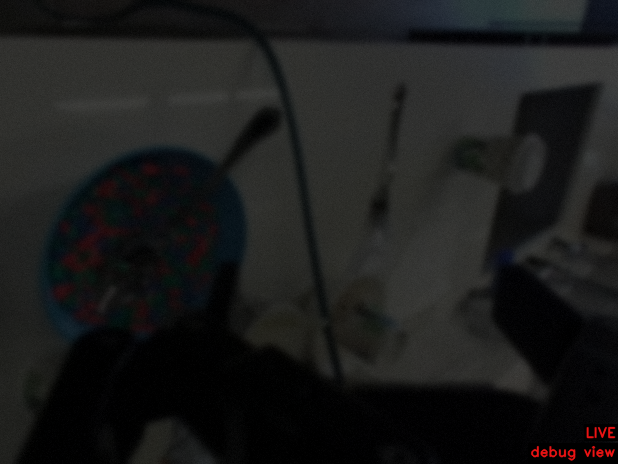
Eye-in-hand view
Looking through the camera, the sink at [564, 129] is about 135.4 centimetres away.
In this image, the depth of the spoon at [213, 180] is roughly 37.9 centimetres.
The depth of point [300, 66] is 50.1 centimetres.
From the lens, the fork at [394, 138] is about 66.8 centimetres away.
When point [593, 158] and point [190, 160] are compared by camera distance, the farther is point [593, 158].
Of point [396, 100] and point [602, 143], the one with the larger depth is point [602, 143].
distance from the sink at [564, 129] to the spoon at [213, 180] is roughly 127.1 centimetres
